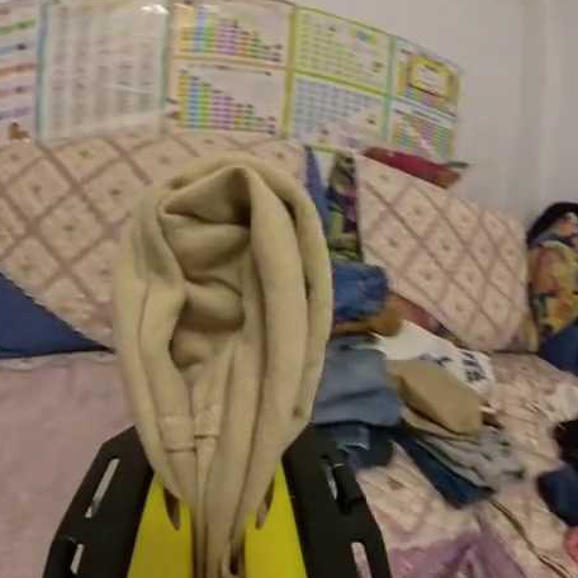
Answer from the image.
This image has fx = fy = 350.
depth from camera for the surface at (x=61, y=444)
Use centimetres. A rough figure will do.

roughly 56 centimetres

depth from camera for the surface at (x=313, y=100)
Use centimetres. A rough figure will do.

roughly 139 centimetres

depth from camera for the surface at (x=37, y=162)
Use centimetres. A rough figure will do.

roughly 86 centimetres

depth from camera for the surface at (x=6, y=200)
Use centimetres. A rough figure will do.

roughly 83 centimetres

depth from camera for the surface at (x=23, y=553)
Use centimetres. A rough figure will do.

roughly 32 centimetres

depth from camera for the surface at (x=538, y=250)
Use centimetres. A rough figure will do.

roughly 137 centimetres

